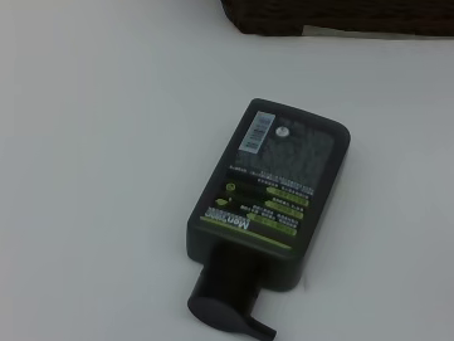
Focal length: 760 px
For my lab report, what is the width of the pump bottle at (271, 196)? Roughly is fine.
6 cm
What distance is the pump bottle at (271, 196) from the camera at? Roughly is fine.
41 cm
